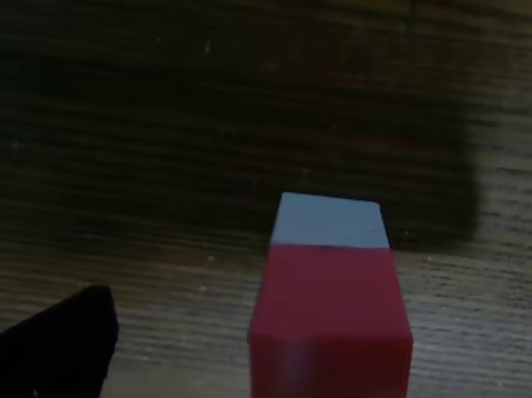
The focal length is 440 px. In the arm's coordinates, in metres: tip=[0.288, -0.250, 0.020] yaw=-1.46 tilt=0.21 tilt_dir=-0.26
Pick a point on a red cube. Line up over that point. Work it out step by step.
Red cube: pixel (329, 308)
Spot straight below the gripper: (321, 256)
Gap right in the image ≈ 0.000 m
Gap up in the image ≈ 0.017 m (as if seen from straight overhead; perspective puts the point's pixel below the landing spot)
Image right, in the arm's axes = (cos(yaw), sin(yaw)) = (cos(-1.46), sin(-1.46)) = (0.111, -0.994)
Image up, in the arm's axes = (-sin(yaw), cos(yaw)) = (0.994, 0.111)
Move = gap right × image right + gap up × image up = 0.000 × (0.111, -0.994) + 0.017 × (0.994, 0.111) = (0.017, 0.002) m
Target = tip + move = (0.288, -0.250) + (0.017, 0.002) = (0.305, -0.248) m
Length of the move = √(0.017² + 0.002²) = 0.017 m
Already lined up (within 0.02 m)? 0.017 < 0.02, so yes
